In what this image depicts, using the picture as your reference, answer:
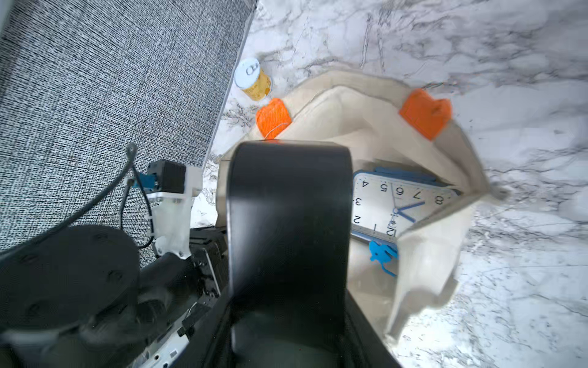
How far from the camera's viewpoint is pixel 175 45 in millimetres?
491

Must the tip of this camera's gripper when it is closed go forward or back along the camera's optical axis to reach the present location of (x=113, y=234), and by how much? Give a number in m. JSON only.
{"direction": "forward", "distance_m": 0.039}

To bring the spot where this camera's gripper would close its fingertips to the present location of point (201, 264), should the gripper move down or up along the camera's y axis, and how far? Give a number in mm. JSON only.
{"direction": "down", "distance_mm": 28}

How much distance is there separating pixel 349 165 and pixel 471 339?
0.41 meters

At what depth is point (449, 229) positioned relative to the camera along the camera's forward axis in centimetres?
16.5

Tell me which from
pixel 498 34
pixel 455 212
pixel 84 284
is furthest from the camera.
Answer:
pixel 498 34

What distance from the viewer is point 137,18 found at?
438 mm

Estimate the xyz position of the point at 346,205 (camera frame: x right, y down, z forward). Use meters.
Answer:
(0.019, 0.008, 0.066)

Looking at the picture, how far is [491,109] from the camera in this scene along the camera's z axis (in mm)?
343

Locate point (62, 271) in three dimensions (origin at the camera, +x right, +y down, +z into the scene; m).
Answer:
(-0.119, 0.046, 0.109)

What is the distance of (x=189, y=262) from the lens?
20.7cm

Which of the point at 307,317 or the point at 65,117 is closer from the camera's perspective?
the point at 307,317

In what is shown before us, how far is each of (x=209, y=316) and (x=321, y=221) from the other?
0.05 metres

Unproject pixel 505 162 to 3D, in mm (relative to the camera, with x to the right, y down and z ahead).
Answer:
(345, -24, 323)

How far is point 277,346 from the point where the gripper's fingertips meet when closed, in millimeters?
22

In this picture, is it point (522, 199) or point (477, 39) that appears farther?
point (477, 39)

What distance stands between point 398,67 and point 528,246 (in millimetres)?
349

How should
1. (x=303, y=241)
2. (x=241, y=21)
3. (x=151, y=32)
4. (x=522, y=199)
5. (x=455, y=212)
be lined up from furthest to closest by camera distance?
(x=241, y=21) → (x=151, y=32) → (x=522, y=199) → (x=455, y=212) → (x=303, y=241)

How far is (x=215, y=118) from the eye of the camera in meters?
0.63

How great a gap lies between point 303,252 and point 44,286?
0.437 ft

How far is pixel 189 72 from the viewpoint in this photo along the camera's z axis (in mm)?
533

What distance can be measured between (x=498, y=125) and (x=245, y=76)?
510 millimetres

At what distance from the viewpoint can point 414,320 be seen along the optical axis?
336 mm

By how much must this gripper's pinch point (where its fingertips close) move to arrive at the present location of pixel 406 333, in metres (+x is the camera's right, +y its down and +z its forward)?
(0.197, 0.186, 0.243)

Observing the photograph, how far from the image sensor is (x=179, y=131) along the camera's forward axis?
554 millimetres

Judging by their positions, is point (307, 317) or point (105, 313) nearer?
point (307, 317)

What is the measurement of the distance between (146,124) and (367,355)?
59.1 cm
